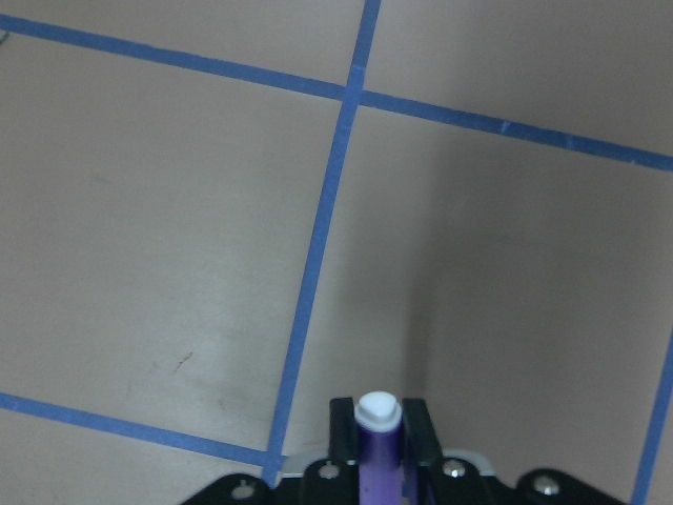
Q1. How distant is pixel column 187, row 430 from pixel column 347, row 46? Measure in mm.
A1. 269 mm

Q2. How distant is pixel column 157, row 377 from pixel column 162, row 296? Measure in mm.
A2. 53 mm

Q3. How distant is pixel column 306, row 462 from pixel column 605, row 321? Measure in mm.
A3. 264 mm

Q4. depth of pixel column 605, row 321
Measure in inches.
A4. 12.4 in

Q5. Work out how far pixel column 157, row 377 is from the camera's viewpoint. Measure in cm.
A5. 31.8 cm

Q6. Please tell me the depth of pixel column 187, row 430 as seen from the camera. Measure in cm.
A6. 31.8 cm

